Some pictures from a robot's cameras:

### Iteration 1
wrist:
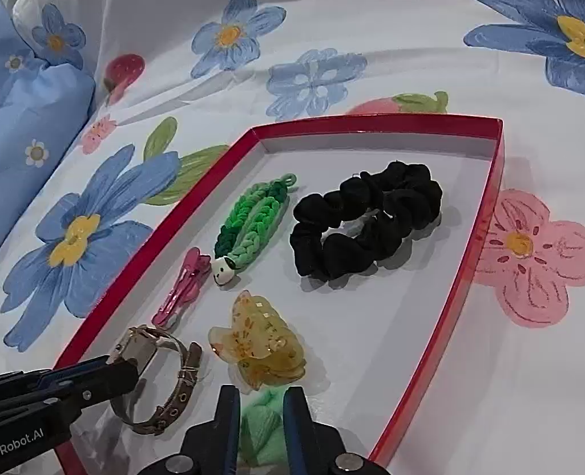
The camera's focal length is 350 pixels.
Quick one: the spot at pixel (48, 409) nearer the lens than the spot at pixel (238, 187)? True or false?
true

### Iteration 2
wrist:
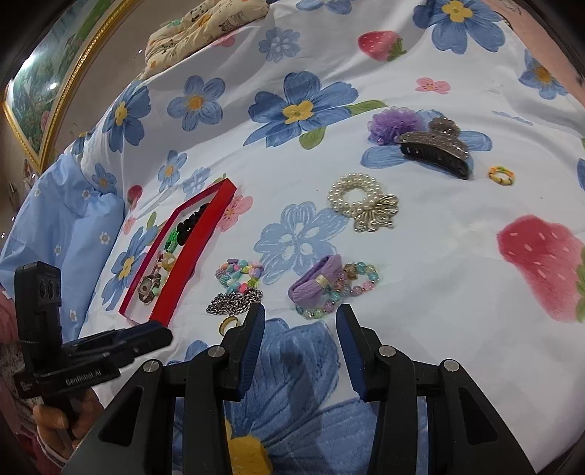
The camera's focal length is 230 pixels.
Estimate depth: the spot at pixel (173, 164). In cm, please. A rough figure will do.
It's 58 cm away.
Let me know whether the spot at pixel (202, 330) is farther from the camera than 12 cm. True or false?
true

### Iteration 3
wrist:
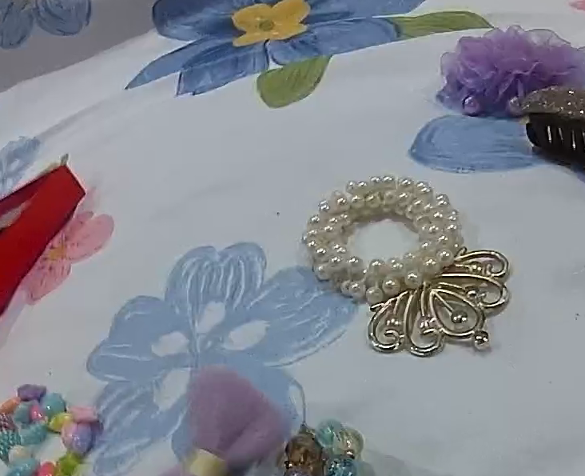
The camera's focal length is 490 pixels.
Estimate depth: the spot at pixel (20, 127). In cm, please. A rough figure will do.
Roughly 50 cm from the viewpoint.
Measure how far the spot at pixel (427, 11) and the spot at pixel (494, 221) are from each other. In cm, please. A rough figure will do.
Just about 29 cm.
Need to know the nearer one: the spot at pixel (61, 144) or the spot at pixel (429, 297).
the spot at pixel (429, 297)

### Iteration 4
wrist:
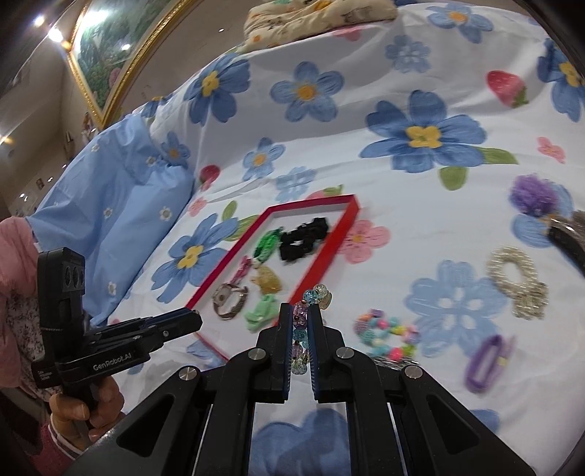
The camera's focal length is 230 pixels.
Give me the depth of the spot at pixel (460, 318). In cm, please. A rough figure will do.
Close to 16 cm.
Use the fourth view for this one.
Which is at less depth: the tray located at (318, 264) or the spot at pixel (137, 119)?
The tray located at (318, 264), I think.
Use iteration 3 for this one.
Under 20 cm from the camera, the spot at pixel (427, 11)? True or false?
false
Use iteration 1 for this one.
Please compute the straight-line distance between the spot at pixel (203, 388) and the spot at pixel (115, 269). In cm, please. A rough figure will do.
Best guess: 16 cm.
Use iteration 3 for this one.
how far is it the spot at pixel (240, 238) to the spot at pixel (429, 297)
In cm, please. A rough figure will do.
About 9 cm.
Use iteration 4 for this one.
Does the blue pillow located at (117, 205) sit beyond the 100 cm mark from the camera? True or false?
false
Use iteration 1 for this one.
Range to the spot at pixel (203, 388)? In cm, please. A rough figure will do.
17 cm.
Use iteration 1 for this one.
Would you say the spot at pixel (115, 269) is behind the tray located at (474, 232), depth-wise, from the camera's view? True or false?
true
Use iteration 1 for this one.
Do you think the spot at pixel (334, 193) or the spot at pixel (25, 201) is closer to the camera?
It's the spot at pixel (334, 193).
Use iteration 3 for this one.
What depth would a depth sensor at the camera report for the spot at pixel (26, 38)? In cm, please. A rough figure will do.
Around 50 cm.
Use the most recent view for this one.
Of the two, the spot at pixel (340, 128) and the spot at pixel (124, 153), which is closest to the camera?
The nearer one is the spot at pixel (340, 128).
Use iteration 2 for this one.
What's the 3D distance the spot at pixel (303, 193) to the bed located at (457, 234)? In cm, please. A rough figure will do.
That's roughly 19 cm.
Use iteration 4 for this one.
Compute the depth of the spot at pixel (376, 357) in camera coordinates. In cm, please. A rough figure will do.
Depth: 18 cm.
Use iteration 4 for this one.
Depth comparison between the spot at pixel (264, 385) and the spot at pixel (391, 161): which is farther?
The spot at pixel (391, 161) lies farther out.
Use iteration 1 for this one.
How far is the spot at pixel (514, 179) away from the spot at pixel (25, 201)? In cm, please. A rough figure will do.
Close to 65 cm.
